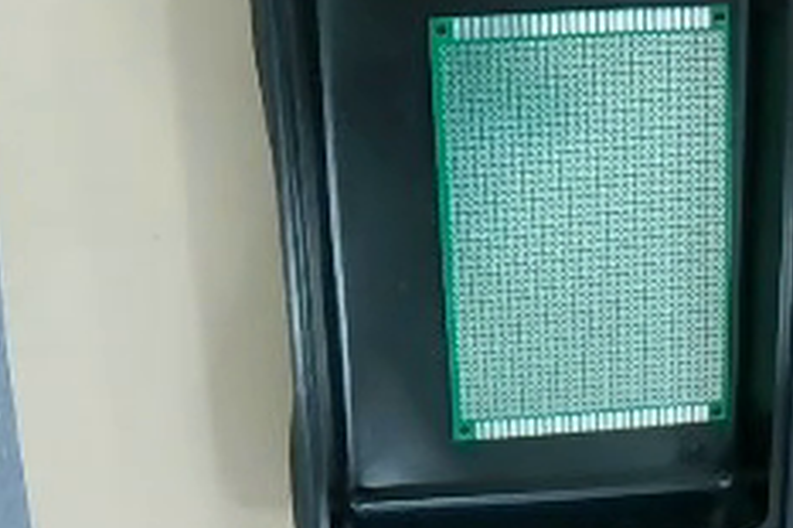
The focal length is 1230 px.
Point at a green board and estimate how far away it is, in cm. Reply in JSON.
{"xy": [583, 120], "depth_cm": 32.1}
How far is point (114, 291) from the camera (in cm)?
32.9
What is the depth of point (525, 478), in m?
0.349
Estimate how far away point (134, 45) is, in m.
0.311
